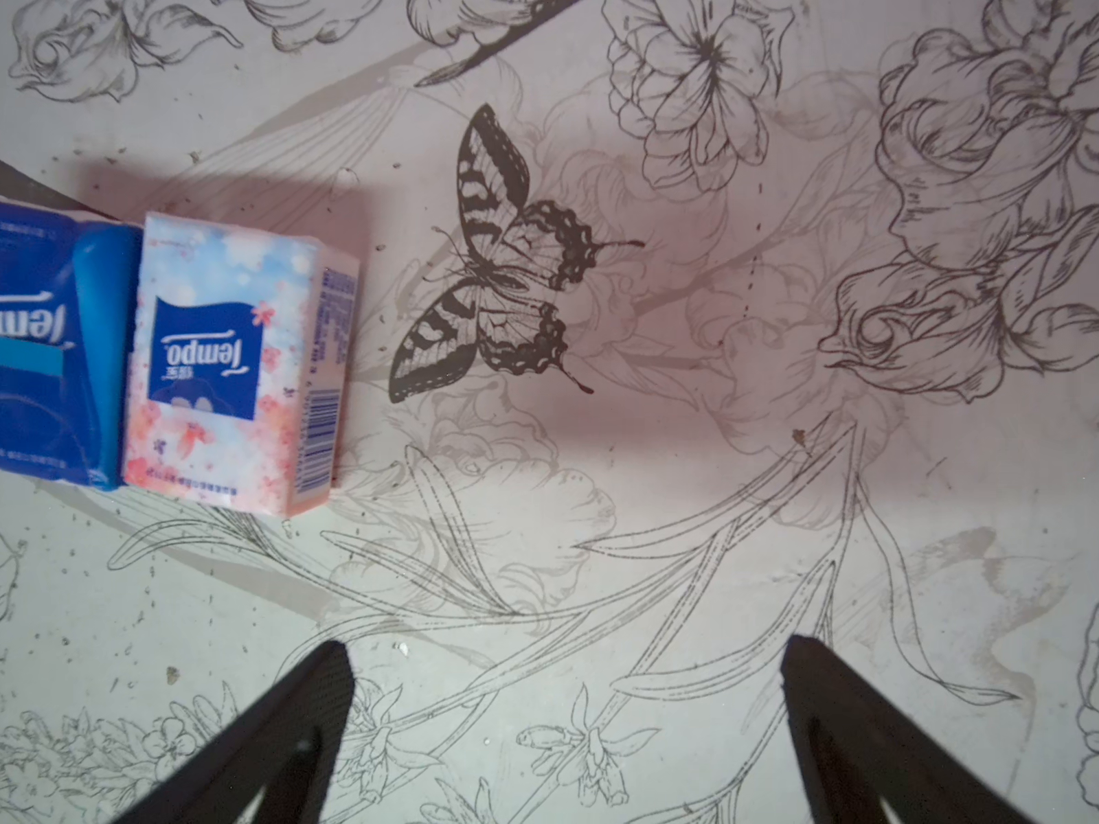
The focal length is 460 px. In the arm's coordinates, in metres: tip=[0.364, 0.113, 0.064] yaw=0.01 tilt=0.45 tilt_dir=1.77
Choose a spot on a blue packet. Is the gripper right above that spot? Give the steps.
Blue packet: pixel (49, 267)
Going straight down, the gripper lands at: (585, 566)
Gap right in the picture ≈ -0.150 m
Gap up in the picture ≈ 0.085 m
Picture right, in the arm's axes = (cos(yaw), sin(yaw)) = (cos(0.01), sin(0.01)) = (1.000, 0.010)
Picture up, in the arm's axes = (-sin(yaw), cos(yaw)) = (-0.010, 1.000)
Move = gap right * picture right + gap up * picture up = -0.150 * (1.000, 0.010) + 0.085 * (-0.010, 1.000) = (-0.151, 0.084) m
Target = tip + move = (0.364, 0.113) + (-0.151, 0.084) = (0.213, 0.197) m
Length of the move = sqrt((-0.151)^2 + 0.084^2) = 0.173 m
Lined up (within 0.02 m)? 0.173 >= 0.02, so no
